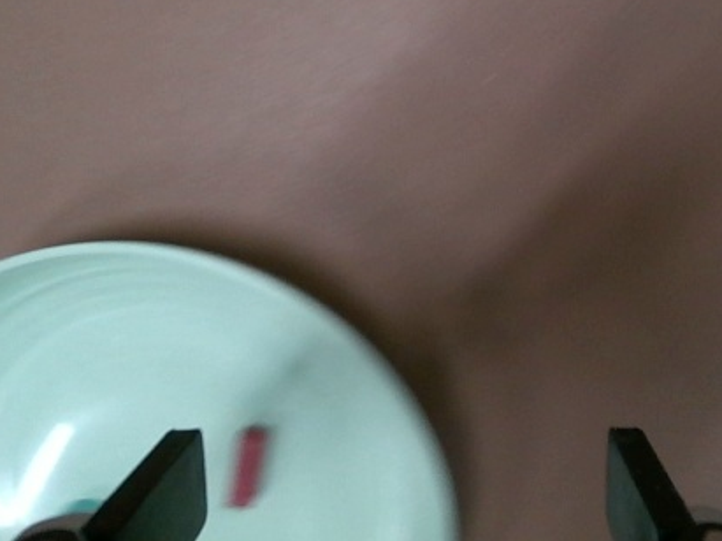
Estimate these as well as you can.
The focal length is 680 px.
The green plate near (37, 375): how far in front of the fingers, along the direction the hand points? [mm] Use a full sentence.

In the gripper's forward direction, the gap from the tips to the green plate measures 61mm.

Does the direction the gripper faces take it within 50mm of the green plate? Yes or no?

no

